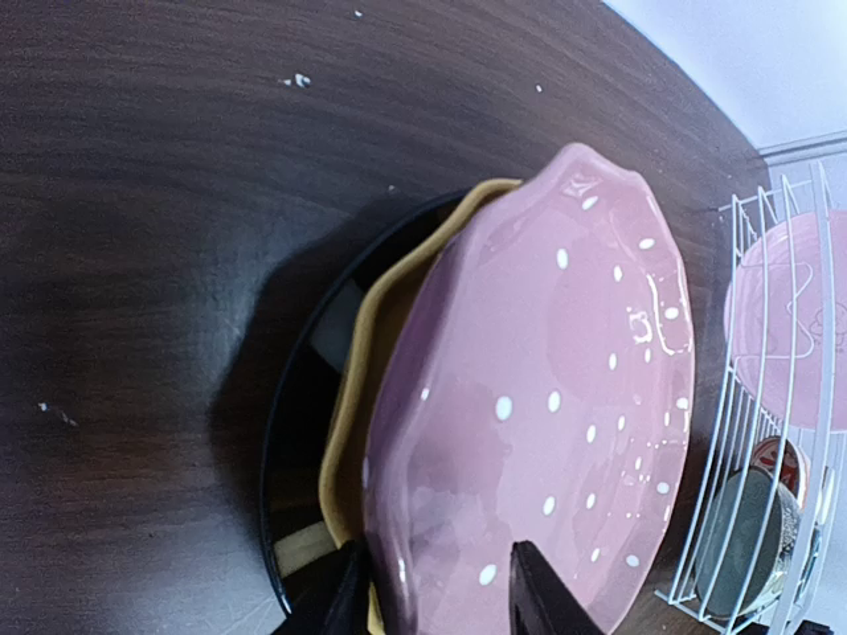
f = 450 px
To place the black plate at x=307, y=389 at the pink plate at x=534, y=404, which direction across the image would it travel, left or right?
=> right
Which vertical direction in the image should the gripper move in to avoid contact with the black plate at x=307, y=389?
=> down
